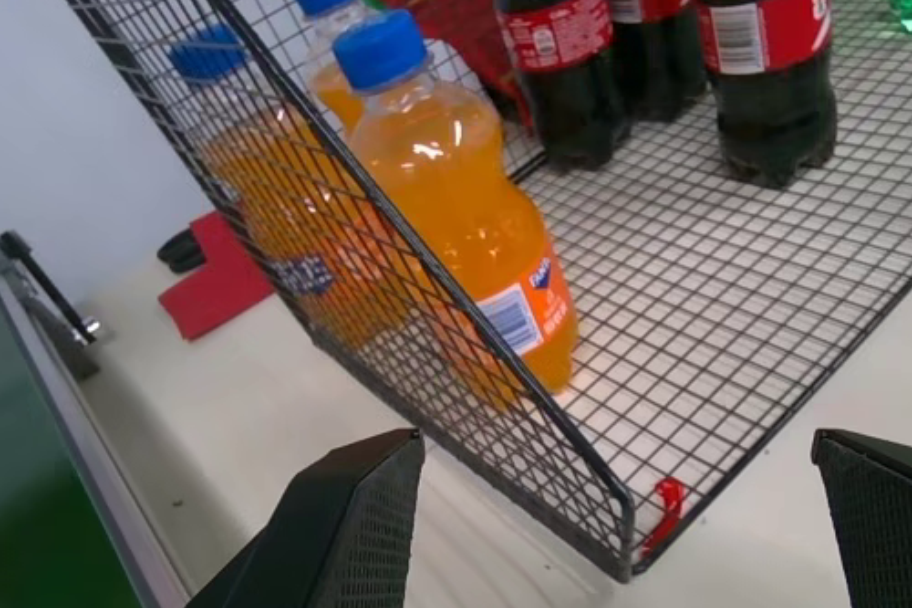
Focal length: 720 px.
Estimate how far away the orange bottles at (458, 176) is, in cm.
27.7
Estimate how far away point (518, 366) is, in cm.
18.1
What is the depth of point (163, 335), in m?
0.48
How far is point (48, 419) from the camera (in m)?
0.31
